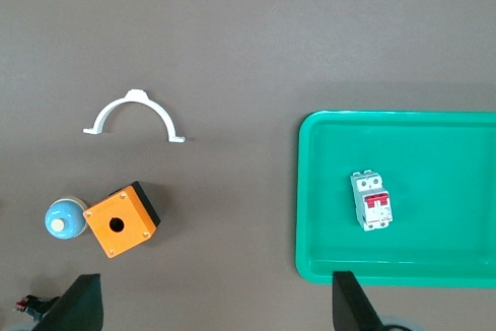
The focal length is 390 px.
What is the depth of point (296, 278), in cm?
61.8
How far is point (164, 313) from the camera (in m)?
0.64
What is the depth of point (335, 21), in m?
0.56
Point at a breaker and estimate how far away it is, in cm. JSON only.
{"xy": [372, 196], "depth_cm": 53.1}
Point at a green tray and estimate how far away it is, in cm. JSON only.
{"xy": [453, 170], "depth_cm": 58.3}
